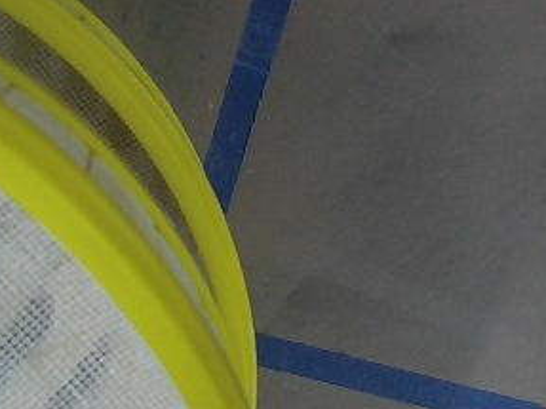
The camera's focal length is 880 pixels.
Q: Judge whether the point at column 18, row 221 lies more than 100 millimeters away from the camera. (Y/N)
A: Y
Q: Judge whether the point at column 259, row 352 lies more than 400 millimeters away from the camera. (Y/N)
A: N
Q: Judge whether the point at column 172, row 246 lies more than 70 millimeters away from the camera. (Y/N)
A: Y
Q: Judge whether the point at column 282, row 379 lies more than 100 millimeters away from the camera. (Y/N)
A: Y
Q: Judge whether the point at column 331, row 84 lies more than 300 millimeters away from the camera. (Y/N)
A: N
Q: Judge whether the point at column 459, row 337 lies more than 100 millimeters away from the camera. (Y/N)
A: Y
